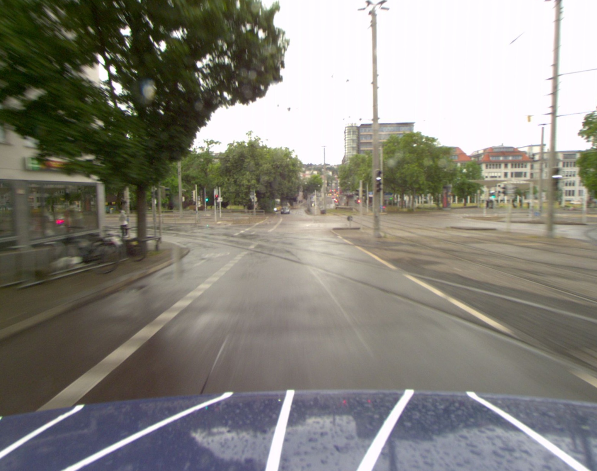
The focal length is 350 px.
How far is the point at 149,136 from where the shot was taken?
10537mm

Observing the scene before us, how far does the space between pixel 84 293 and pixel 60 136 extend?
13.1ft

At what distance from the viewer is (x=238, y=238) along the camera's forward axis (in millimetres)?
20668

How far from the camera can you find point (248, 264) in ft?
35.9

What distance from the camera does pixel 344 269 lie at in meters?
9.12

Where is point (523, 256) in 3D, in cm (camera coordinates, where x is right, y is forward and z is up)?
(687, 1099, -63)

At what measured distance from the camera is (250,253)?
13.6 metres

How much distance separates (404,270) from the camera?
8776 millimetres

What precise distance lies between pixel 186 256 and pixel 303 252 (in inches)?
168

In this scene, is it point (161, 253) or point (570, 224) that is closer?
point (161, 253)

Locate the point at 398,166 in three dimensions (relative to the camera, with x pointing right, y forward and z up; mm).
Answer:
(17884, 63361, 12653)

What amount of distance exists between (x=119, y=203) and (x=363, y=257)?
7134 cm

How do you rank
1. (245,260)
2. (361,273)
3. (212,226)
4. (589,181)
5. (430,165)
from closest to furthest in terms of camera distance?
1. (361,273)
2. (245,260)
3. (212,226)
4. (430,165)
5. (589,181)

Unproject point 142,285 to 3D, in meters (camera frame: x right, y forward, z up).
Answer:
(-3.73, 8.39, -1.18)

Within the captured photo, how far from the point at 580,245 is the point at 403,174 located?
50297mm

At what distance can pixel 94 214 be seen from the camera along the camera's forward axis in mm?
17916

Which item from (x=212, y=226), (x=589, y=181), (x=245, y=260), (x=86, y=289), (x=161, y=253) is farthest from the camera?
(x=589, y=181)

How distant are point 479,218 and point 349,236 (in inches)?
1131

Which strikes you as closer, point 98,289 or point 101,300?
point 101,300

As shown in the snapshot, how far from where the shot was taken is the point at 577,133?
2769 inches

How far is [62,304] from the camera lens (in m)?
6.21

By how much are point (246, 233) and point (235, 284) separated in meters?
15.6

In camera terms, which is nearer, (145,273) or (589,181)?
(145,273)
